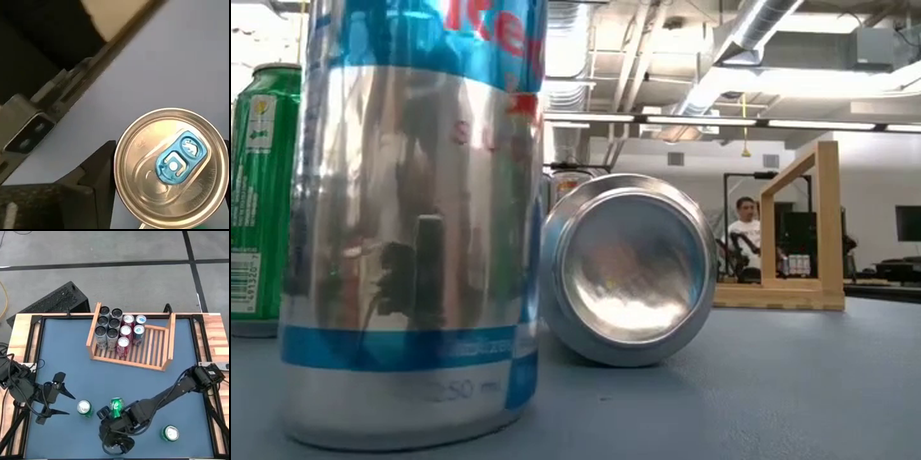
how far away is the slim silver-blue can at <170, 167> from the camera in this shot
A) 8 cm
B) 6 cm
A)
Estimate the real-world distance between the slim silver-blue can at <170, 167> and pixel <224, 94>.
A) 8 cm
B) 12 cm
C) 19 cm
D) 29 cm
C)
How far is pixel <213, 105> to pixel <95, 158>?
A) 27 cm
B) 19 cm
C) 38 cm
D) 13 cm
B)
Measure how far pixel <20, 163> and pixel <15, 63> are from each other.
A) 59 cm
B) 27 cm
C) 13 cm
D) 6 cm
B)
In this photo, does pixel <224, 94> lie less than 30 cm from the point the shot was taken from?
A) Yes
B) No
A)
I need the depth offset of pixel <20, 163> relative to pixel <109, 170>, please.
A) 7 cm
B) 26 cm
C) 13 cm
C)
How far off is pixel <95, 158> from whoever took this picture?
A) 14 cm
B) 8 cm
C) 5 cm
B)
